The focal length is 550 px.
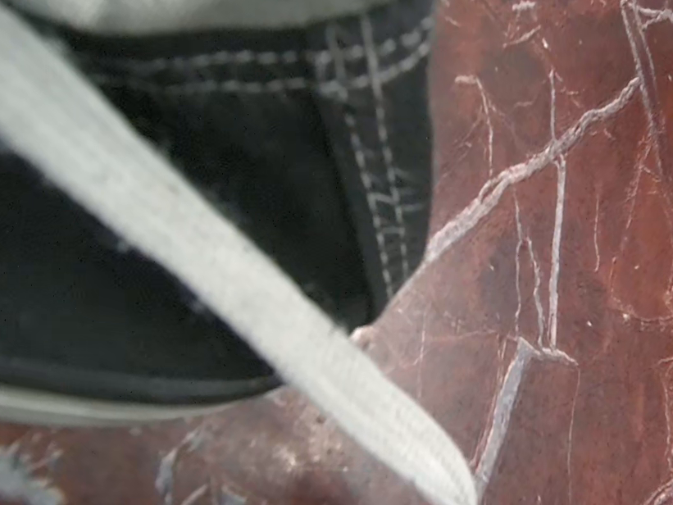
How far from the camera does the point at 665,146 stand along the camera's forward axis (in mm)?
175

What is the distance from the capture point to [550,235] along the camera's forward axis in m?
0.146

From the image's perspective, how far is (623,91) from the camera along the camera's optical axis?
0.552 ft

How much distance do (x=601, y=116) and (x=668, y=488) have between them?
115mm

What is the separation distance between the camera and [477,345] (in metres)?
0.132

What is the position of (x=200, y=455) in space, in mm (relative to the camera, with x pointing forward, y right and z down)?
(105, -22, 33)

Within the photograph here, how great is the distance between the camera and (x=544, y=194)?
0.147 m

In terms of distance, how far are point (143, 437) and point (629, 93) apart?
0.166 m

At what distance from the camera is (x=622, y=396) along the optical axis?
15.3 cm

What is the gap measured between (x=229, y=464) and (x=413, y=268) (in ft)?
0.176

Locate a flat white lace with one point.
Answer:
(224, 275)

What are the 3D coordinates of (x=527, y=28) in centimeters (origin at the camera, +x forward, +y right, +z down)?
(15.1, 5.5, -6.1)

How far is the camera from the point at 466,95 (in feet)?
0.457

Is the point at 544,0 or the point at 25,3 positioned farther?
the point at 544,0

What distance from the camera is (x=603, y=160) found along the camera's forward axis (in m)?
0.160

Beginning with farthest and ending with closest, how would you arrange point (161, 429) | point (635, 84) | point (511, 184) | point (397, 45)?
point (635, 84), point (511, 184), point (161, 429), point (397, 45)

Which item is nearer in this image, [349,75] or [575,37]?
[349,75]

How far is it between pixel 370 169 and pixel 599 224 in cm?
12.1
